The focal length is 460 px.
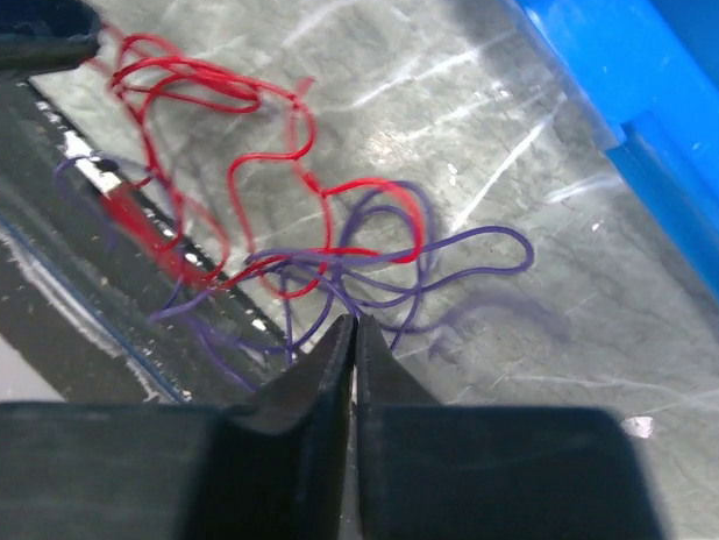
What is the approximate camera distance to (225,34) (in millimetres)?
154

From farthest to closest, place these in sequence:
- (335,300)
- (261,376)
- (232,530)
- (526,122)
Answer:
(261,376), (335,300), (526,122), (232,530)

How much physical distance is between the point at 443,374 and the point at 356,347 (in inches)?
2.36

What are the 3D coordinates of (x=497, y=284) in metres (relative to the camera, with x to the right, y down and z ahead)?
(0.045, 0.005, 0.148)

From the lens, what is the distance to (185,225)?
181 mm

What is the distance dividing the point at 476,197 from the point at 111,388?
18.7cm

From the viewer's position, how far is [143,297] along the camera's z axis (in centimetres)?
19.8

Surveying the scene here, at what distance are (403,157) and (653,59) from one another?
0.081 meters

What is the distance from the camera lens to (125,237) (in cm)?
19.3

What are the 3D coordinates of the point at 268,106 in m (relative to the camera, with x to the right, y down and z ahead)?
(-0.031, -0.056, 0.156)

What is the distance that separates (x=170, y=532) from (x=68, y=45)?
117 mm

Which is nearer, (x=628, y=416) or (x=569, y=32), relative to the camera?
(x=569, y=32)

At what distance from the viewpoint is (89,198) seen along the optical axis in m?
0.193

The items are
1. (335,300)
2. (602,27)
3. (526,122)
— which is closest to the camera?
(602,27)

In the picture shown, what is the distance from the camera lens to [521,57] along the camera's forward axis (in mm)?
127

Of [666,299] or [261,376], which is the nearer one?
[666,299]

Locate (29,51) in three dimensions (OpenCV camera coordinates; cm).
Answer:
(-7.3, -4.8, 10.2)

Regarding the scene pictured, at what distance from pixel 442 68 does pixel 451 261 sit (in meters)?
0.060

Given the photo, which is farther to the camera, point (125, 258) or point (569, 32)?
point (125, 258)

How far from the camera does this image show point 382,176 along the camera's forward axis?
0.150 metres

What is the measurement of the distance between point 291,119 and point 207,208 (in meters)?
0.049

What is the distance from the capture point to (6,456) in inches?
1.26

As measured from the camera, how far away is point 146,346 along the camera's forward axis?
0.204m
